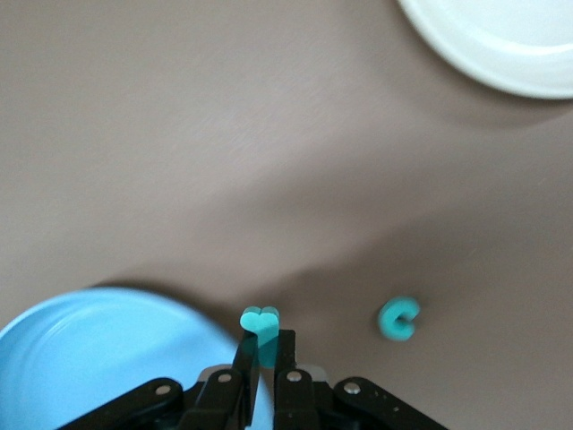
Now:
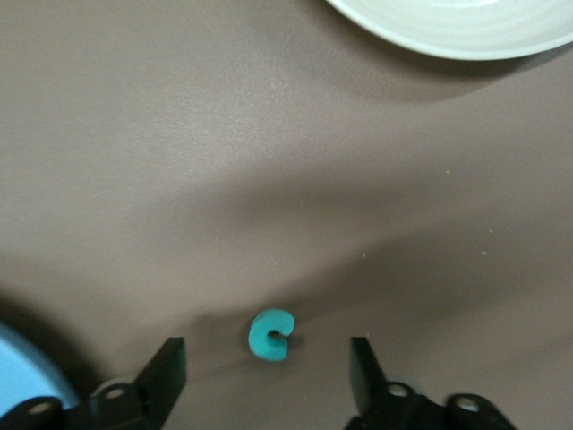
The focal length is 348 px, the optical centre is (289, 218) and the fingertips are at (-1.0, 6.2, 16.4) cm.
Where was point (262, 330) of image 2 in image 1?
[391, 316]
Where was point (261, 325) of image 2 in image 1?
[391, 312]
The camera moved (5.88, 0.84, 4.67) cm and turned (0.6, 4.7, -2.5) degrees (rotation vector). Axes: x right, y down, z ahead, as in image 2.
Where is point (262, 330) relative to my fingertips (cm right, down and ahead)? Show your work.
Match in image 1: (391, 316)
Lens distortion: small
With the camera's turn undone = (391, 316) rotated by (-0.6, -4.7, 2.5) degrees = (357, 322)
Shift in x = 357 - 262 = 95 px
Pixels from centre = 357 - 289 = 68 px
Depth = (focal length × move right - pixels from centre × move ahead) / shift = (348 × 5.88 - 68 × 4.67) / 95 = (2046.24 - 317.56) / 95 = 1728.68 / 95 = 18.2 cm
Right of the camera = (x - centre x) × depth / focal length = (262 - 289) × 18.2 / 348 = -1.4 cm
Down from the camera = (y - centre y) × depth / focal length = (330 - 218) × 18.2 / 348 = 5.9 cm
Offset = (right, down, depth) - fingertips = (-1.4, 5.9, 18.2) - (-1.0, 6.2, 16.4) = (-0.4, -0.3, 1.8) cm
Would closing now pinch that exact spot? no
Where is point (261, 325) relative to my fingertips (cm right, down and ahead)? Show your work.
Match in image 1: (391, 312)
Lens distortion: small
With the camera's turn undone = (391, 312) rotated by (-0.6, -4.7, 2.5) degrees = (357, 318)
Shift in x = 357 - 261 = 96 px
Pixels from centre = 357 - 289 = 68 px
Depth = (focal length × move right - pixels from centre × move ahead) / shift = (348 × 5.88 - 68 × 4.67) / 96 = (2046.24 - 317.56) / 96 = 1728.68 / 96 = 18.0 cm
Right of the camera = (x - centre x) × depth / focal length = (261 - 289) × 18.0 / 348 = -1.4 cm
Down from the camera = (y - centre y) × depth / focal length = (325 - 218) × 18.0 / 348 = 5.5 cm
Offset = (right, down, depth) - fingertips = (-1.4, 5.5, 18.0) - (-1.0, 6.2, 16.4) = (-0.4, -0.7, 1.6) cm
Would closing now pinch that exact spot? no
